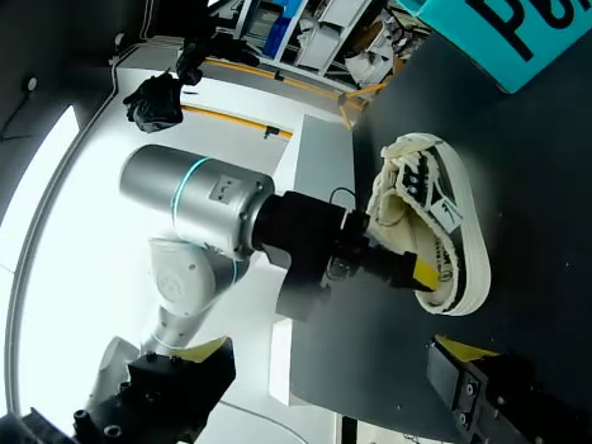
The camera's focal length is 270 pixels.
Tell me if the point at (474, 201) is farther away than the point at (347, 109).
no
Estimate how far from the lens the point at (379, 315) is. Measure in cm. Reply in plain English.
Its depth is about 38 cm.
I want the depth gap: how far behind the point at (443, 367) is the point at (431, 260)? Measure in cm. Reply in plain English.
About 19 cm.
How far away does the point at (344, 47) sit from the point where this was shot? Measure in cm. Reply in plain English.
Close to 223 cm.
